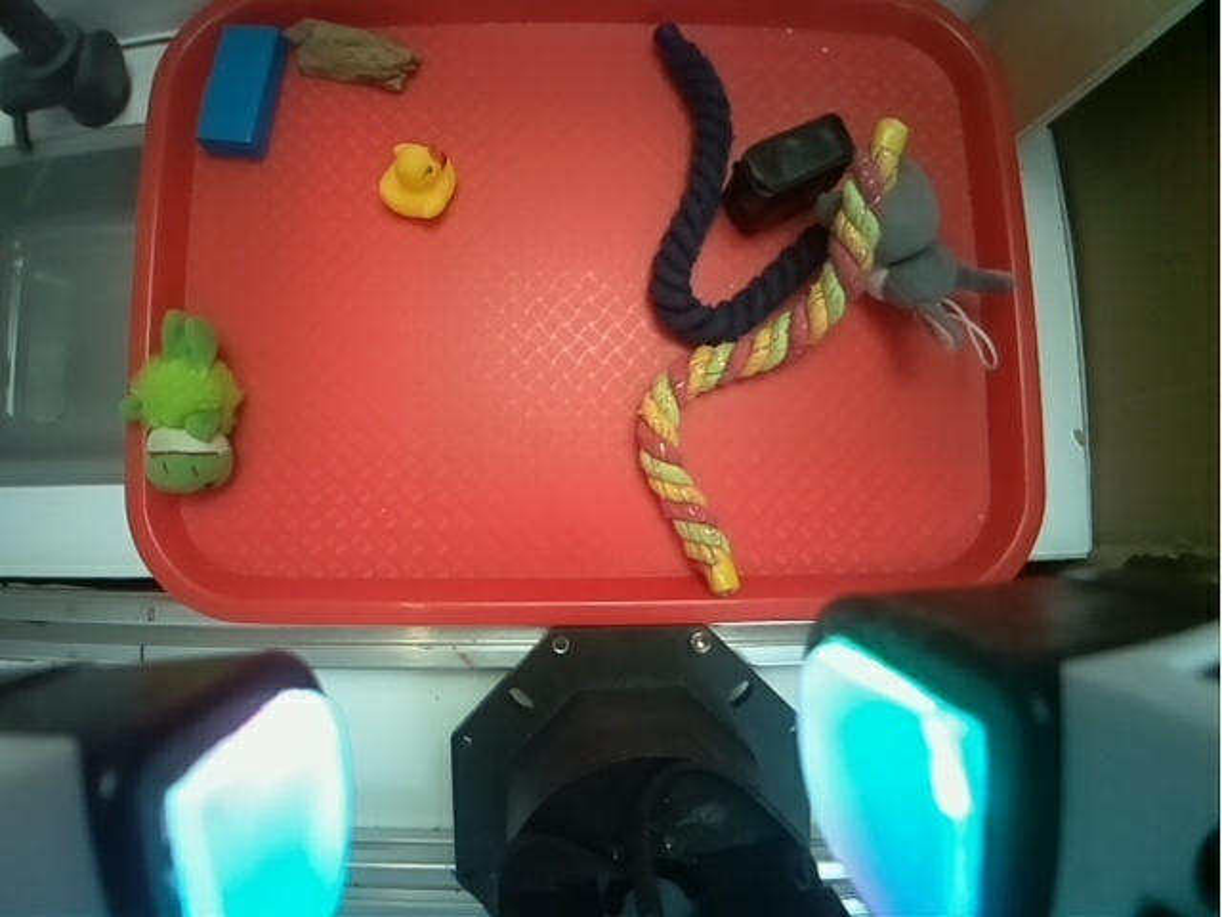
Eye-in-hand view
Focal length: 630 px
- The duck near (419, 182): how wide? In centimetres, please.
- About 3.3cm.
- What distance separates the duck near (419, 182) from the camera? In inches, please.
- About 10.8in.
